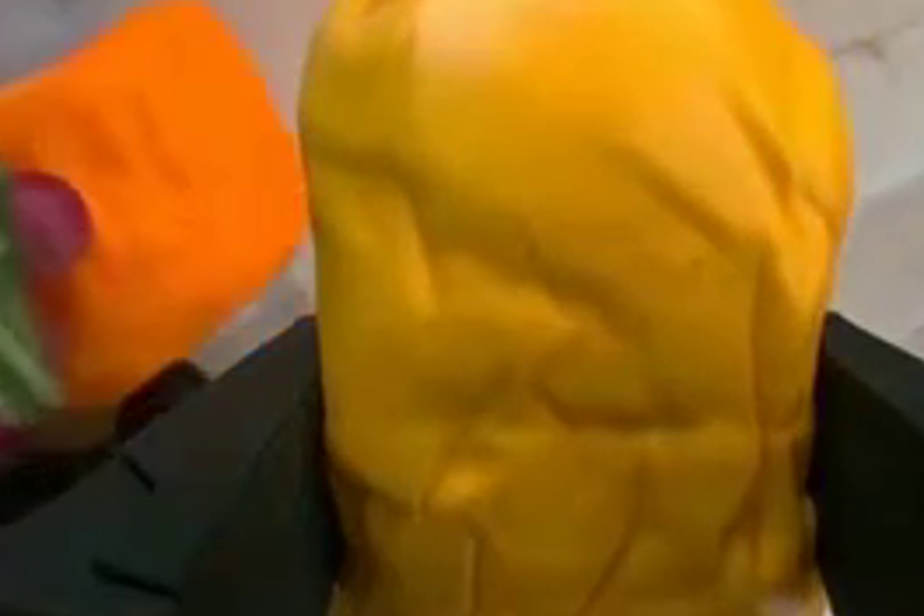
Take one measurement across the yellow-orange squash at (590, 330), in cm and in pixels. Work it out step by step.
Actual size: about 3.9 cm
Endpoints: (320, 330), (820, 330)
Apparent size = 820 - 320 = 500 px
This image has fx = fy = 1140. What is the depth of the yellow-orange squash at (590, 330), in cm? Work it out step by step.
Distance = focal length * actual size / apparent size = 1140 * 3.9 / 500 = 8.9 cm
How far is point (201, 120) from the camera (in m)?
0.188
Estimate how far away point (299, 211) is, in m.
0.203
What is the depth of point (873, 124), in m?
0.351
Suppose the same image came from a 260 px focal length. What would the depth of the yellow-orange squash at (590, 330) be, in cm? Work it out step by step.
Distance = focal length * actual size / apparent size = 260 * 3.9 / 500 = 2.0 cm
